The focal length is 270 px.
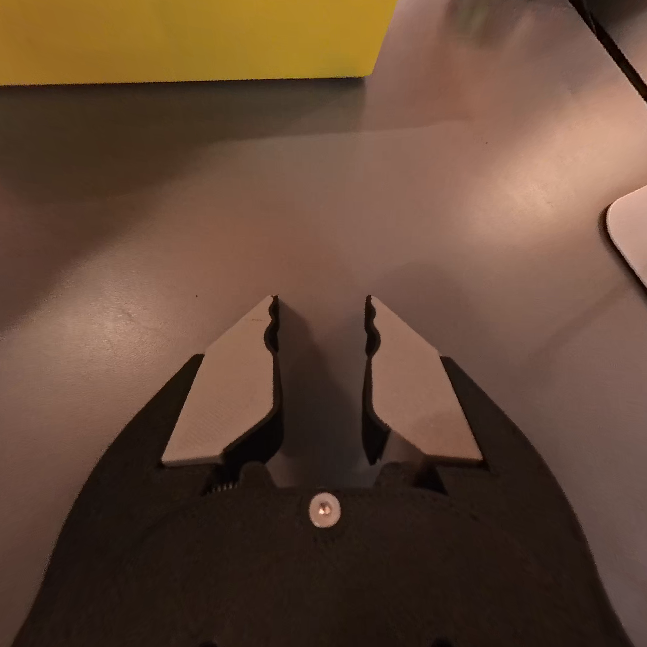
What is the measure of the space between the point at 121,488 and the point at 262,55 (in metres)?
0.234

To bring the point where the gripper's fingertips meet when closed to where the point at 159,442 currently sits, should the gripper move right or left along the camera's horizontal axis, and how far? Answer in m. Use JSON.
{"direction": "left", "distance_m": 0.038}

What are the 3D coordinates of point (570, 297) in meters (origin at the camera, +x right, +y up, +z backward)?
(0.167, 0.018, -0.184)

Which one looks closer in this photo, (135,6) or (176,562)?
(176,562)

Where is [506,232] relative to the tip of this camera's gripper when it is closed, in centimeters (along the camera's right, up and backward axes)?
(12.9, 4.9, -3.7)

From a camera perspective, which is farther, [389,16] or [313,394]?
[389,16]

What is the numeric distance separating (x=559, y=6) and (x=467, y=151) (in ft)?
0.736

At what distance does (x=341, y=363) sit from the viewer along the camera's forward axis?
0.152 m

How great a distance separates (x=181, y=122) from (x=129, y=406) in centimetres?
17.4

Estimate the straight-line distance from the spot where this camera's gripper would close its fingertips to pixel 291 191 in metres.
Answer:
0.075

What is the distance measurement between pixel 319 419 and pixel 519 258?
0.171 m

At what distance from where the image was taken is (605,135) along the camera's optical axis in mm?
228

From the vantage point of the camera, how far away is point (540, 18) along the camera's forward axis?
25.4 centimetres

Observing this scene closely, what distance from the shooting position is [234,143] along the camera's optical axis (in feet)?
0.577

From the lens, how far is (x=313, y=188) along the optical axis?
176mm

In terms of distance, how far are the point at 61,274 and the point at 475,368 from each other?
234 mm

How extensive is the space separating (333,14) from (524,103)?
0.172 meters

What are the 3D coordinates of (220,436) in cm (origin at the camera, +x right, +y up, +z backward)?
(-2.5, -2.8, -6.6)

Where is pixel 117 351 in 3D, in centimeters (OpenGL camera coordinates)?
(-10.4, -1.4, -13.7)

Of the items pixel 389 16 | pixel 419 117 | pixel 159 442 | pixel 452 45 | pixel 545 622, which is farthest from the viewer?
pixel 452 45

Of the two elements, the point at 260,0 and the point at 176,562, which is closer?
the point at 176,562

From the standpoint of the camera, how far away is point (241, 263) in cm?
15.7

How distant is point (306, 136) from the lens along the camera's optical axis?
0.609 feet

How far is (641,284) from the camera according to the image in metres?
0.195

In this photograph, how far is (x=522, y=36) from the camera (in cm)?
24.4

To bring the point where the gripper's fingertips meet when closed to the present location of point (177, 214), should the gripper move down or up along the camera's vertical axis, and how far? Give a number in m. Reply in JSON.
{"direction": "up", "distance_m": 0.049}

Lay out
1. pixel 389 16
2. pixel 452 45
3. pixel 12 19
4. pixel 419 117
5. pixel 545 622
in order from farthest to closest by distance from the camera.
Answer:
1. pixel 452 45
2. pixel 419 117
3. pixel 389 16
4. pixel 12 19
5. pixel 545 622
